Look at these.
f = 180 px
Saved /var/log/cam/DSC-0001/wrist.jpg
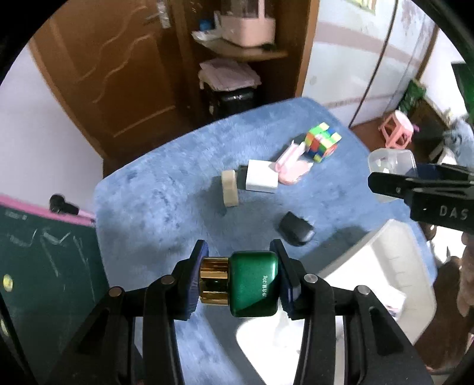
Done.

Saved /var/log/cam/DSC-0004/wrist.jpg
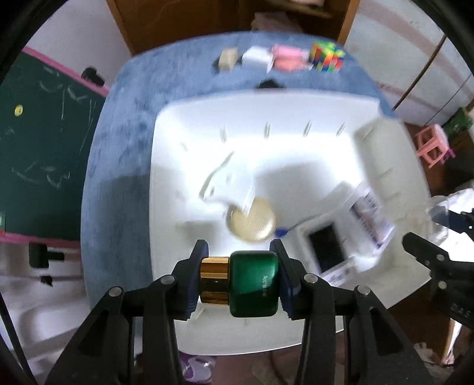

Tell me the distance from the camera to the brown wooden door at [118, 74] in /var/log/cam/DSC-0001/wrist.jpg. 73.0 cm
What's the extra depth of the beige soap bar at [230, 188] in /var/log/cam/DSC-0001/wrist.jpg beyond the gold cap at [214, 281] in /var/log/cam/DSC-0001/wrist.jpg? 21.1 cm
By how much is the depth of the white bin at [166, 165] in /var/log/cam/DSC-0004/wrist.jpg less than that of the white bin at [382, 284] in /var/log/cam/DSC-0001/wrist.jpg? 6.2 cm
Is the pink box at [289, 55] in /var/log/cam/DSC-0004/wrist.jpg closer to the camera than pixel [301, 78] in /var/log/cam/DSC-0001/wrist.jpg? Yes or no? Yes
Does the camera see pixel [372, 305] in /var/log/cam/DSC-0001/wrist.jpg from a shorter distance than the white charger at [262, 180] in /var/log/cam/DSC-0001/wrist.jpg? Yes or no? Yes
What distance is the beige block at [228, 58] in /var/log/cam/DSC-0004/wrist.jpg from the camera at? 27.2 cm
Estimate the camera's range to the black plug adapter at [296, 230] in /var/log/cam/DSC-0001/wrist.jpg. 27.9 cm
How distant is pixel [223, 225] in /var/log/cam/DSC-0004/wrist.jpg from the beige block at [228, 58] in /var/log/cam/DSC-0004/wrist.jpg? 30.6 cm
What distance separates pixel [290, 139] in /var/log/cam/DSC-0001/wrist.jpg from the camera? 38.4 cm
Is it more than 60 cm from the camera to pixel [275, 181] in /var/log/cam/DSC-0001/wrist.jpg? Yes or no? No
